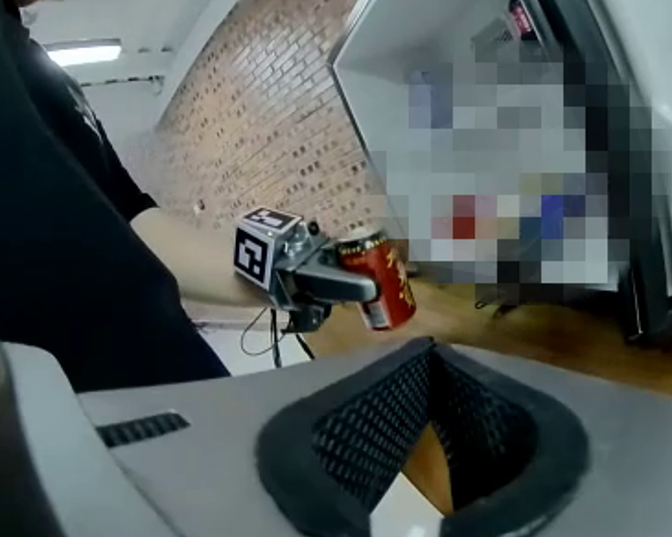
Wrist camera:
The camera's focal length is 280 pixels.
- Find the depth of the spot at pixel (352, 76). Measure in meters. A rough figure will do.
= 0.45
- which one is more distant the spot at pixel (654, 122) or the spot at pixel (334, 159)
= spot at pixel (334, 159)
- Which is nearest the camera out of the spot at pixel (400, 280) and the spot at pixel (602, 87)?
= spot at pixel (602, 87)
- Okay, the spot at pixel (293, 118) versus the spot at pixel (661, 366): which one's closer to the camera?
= spot at pixel (661, 366)
